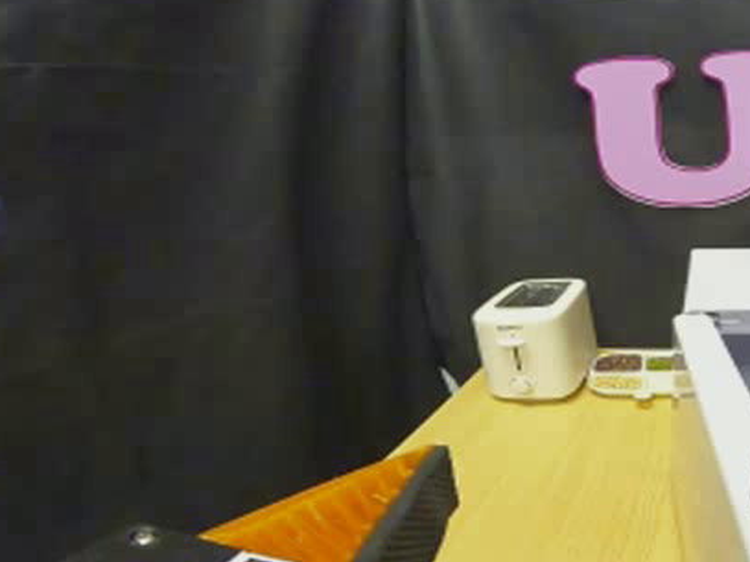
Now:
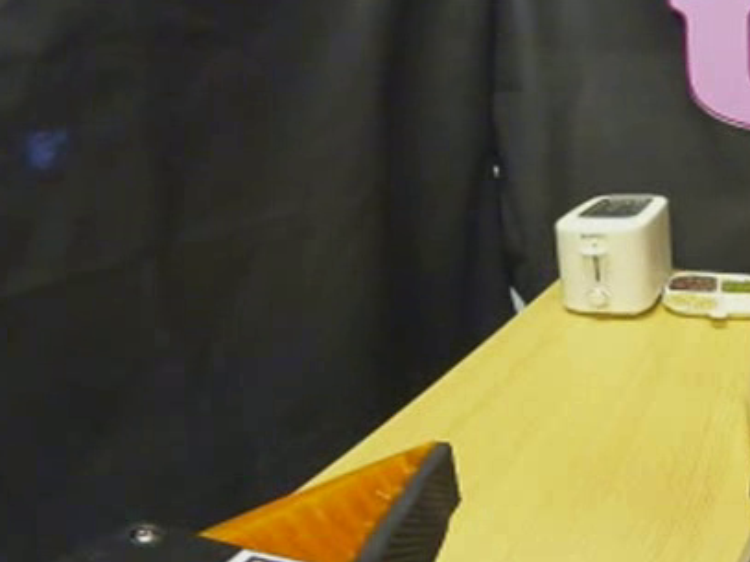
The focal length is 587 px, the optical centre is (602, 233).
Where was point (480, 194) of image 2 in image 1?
[401, 283]
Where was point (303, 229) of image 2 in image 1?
[224, 327]
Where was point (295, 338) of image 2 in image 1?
[227, 433]
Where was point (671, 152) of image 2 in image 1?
[585, 233]
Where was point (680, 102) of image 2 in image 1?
[592, 182]
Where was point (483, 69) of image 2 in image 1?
[395, 151]
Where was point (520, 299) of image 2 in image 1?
[452, 380]
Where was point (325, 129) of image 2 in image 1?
[238, 226]
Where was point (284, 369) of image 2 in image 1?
[220, 464]
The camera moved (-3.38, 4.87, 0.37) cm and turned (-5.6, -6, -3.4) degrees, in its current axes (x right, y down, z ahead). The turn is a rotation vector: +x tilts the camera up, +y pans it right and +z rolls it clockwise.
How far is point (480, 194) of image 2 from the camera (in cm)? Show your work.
Match in image 1: (401, 283)
Lens distortion: too large to triangulate
Estimated depth ≈ 95.8 cm
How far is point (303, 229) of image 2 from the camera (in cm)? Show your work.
Match in image 1: (224, 327)
Lens distortion: too large to triangulate
Estimated depth ≈ 66.9 cm
